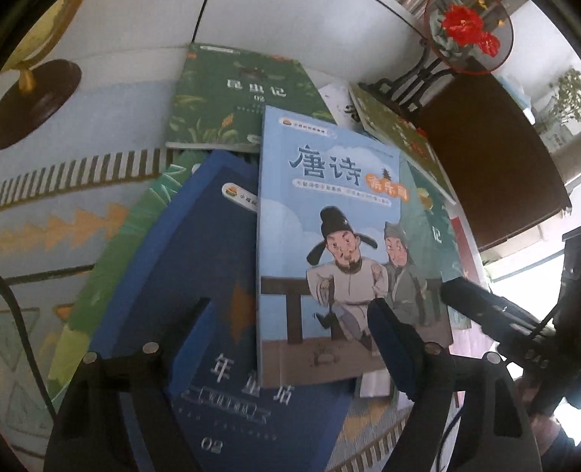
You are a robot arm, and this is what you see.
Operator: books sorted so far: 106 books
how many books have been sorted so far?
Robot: 106 books have been sorted so far.
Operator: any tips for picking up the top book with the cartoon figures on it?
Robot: Grip it firmly but gently by its edge and lift slowly so the books underneath don't slide.
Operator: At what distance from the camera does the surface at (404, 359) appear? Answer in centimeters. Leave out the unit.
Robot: 6.6
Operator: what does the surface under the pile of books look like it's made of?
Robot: It looks like patterned woven fabric, probably a cloth or rug.
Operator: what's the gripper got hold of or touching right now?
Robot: the illustrated light blue book
